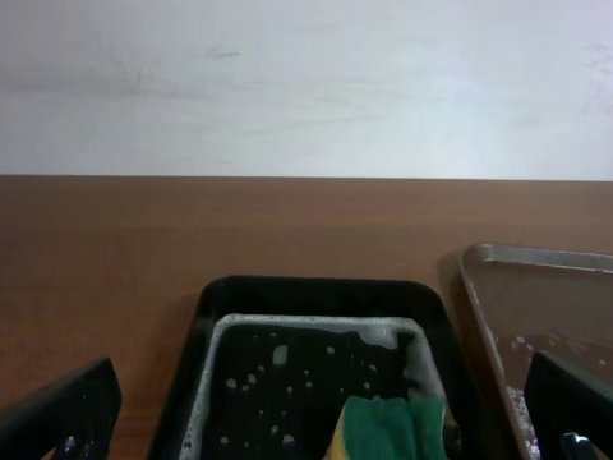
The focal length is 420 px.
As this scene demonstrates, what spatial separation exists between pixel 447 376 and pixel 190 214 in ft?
1.158

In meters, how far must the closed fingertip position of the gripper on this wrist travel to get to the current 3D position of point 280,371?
0.222

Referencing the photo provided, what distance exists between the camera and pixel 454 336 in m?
0.305

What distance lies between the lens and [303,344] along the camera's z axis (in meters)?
0.328

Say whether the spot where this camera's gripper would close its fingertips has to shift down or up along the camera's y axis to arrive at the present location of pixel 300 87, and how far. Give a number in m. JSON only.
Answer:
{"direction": "up", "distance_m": 0.228}

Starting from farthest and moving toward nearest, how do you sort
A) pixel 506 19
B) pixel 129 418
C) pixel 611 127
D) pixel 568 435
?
pixel 611 127 → pixel 506 19 → pixel 129 418 → pixel 568 435

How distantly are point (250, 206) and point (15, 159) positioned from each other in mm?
336

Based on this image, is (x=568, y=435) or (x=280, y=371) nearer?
(x=568, y=435)

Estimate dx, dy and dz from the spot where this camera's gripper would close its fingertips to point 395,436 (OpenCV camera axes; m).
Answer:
(0.045, 0.080, 0.131)

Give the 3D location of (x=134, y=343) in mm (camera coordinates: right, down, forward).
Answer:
(-133, 88, 328)

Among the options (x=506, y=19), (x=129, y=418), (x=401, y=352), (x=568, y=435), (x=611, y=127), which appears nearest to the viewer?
(x=568, y=435)

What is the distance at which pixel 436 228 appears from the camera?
50.8 centimetres

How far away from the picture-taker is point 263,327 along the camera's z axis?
34.2 cm

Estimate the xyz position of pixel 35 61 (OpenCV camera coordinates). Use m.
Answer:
(-0.336, -0.209, 0.528)

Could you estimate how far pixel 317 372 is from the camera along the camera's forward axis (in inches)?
11.98

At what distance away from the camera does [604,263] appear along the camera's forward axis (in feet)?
1.437

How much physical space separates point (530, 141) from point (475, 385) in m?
0.493

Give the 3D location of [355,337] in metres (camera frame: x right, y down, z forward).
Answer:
(0.040, 0.087, 0.335)

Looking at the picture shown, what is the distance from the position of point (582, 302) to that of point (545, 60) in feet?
1.204

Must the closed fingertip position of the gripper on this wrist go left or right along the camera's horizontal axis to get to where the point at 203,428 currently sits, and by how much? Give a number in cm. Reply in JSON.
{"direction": "left", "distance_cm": 6.8}

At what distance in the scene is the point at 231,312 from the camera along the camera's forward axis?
0.352 m

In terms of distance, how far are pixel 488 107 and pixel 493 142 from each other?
5.6cm

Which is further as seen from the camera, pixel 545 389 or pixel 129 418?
pixel 129 418

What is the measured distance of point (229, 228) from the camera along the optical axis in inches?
19.23

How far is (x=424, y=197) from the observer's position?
58.5cm

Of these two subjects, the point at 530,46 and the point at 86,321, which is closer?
the point at 86,321

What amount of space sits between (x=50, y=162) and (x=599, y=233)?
0.745 metres
